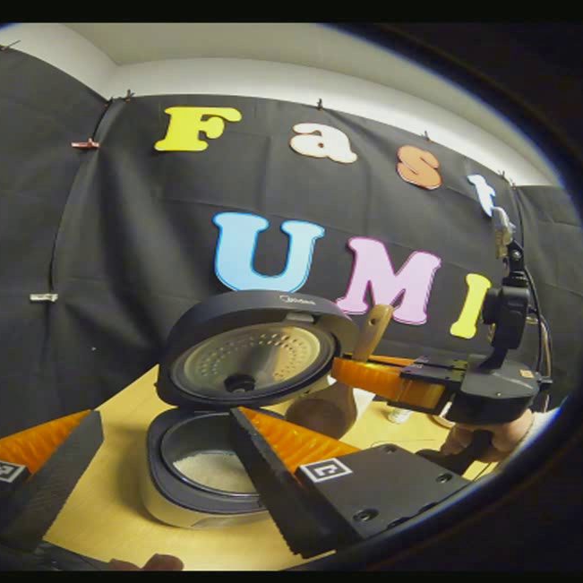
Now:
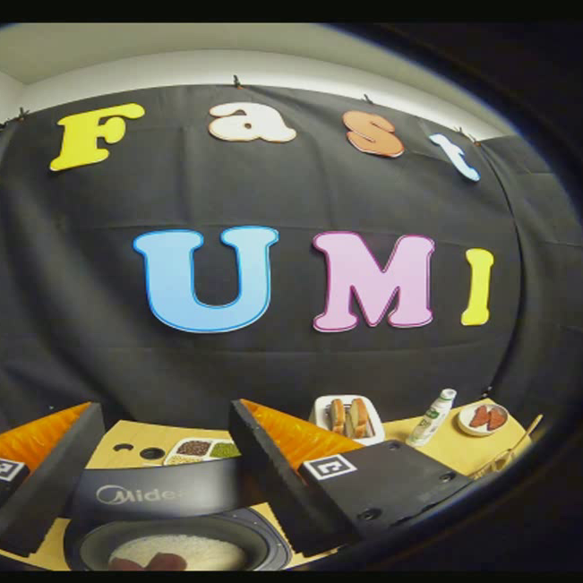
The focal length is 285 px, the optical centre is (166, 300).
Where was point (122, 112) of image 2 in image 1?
[222, 114]
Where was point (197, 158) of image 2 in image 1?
[275, 162]
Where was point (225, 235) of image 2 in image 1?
[285, 224]
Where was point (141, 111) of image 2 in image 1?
[238, 116]
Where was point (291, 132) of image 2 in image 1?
[353, 156]
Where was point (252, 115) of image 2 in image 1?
[326, 137]
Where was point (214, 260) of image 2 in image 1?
[272, 241]
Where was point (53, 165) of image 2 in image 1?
[158, 145]
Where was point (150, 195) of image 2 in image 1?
[233, 184]
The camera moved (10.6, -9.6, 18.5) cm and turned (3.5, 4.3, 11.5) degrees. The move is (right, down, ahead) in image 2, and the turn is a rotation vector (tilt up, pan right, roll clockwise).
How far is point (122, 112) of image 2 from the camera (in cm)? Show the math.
Same point in image 1: (222, 114)
Lens distortion: too large to triangulate
Depth by eye ≈ 64.0 cm
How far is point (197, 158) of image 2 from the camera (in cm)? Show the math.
Same point in image 1: (275, 162)
Lens distortion: too large to triangulate
Depth by eye ≈ 62.3 cm
